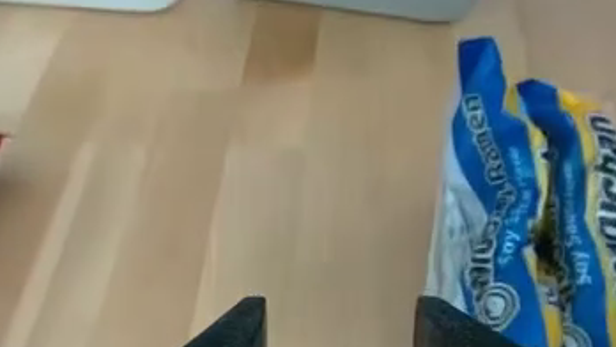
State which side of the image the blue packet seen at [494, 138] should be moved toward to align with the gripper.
left
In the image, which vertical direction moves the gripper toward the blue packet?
up
